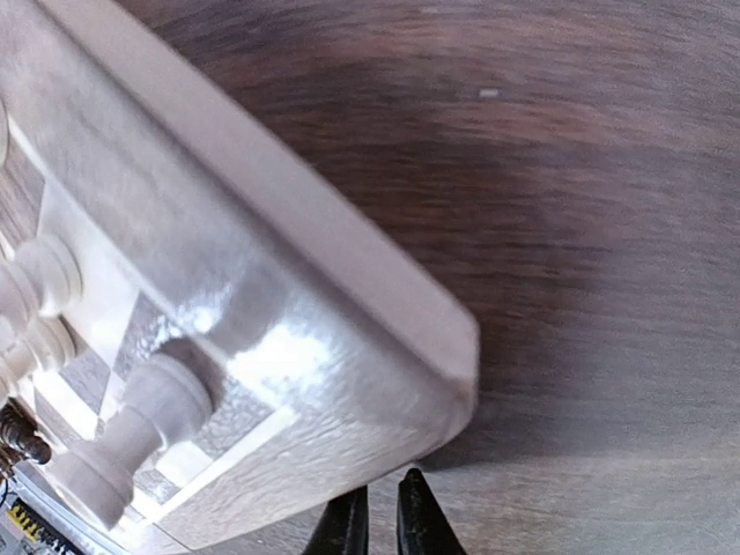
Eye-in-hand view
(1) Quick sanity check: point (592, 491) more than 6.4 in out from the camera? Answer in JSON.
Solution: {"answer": false}
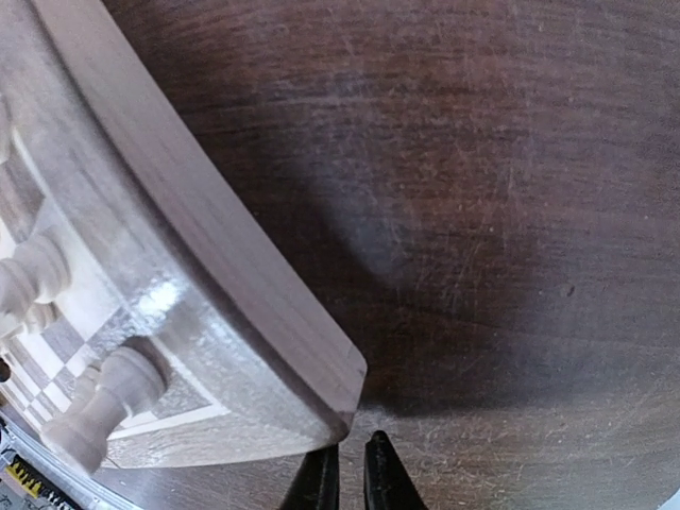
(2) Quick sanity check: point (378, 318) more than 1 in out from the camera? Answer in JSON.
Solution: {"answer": true}
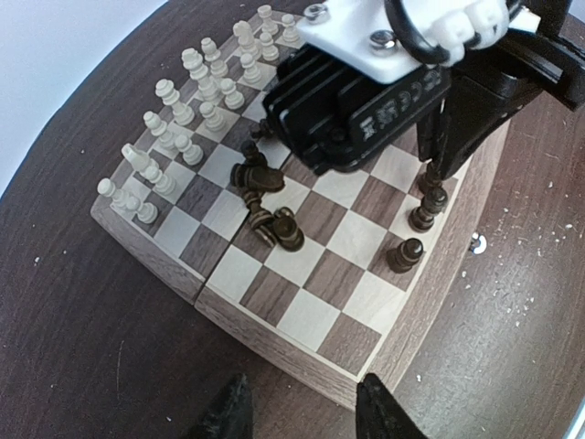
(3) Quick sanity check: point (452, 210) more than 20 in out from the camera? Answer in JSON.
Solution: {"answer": false}
